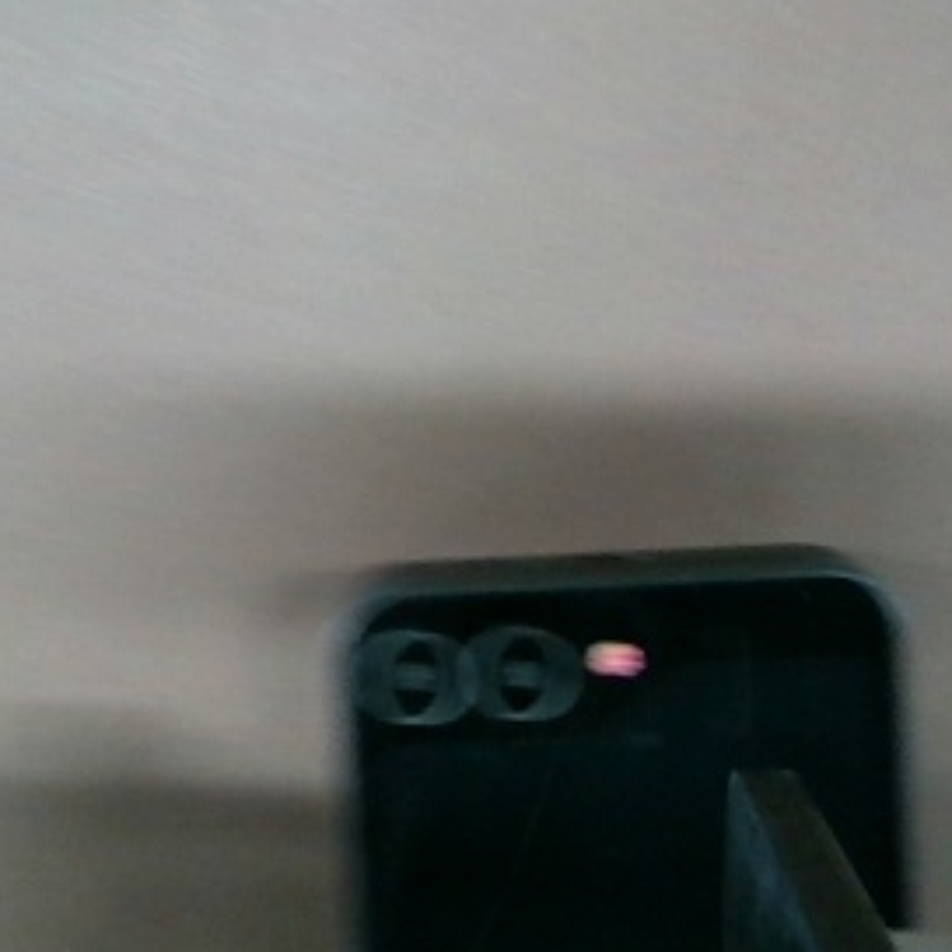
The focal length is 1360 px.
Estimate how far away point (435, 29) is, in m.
0.181
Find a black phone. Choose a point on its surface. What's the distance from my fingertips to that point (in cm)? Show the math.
Where the fingertips would meet: pixel (331, 797), depth: about 16.4 cm
Black phone: pixel (558, 715), depth: about 15.8 cm
Ahead = object depth - fingertip depth = 15.8 - 16.4 = -0.6 cm
Right of the fingertips: about 2.7 cm
Down from the fingertips: about -1.2 cm
Total distance = sqrt(ahead^2 + right^2 + down^2) = sqrt((-0.6)^2 + 2.7^2 + (-1.2)^2) = 3.0 cm
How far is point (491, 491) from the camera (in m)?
0.182
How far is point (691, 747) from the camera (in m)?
0.158
